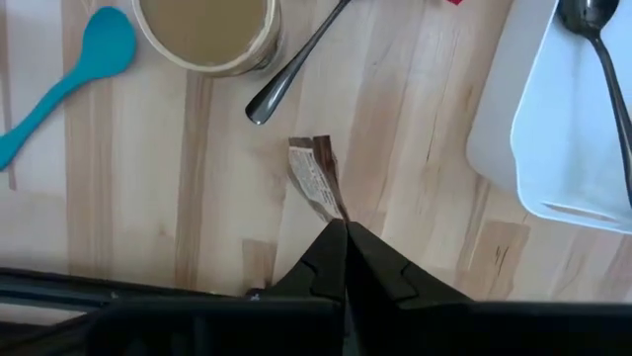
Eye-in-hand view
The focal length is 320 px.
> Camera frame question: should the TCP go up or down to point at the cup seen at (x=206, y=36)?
up
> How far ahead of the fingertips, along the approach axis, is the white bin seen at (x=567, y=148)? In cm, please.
15.9
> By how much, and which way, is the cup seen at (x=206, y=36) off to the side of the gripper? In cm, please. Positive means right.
-5.6
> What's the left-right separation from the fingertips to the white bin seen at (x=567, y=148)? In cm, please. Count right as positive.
19.6
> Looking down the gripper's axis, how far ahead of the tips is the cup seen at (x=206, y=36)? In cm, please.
5.0
